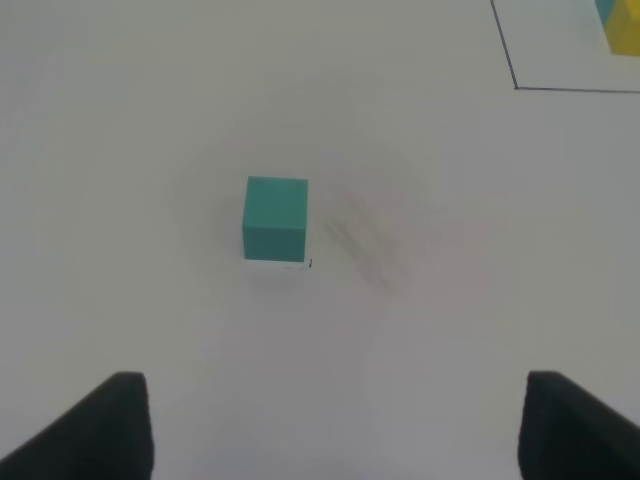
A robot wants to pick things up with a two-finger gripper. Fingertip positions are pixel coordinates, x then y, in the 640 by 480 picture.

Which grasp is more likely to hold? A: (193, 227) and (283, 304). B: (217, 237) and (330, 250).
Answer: B

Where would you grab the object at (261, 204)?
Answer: [[228, 226], [321, 232]]

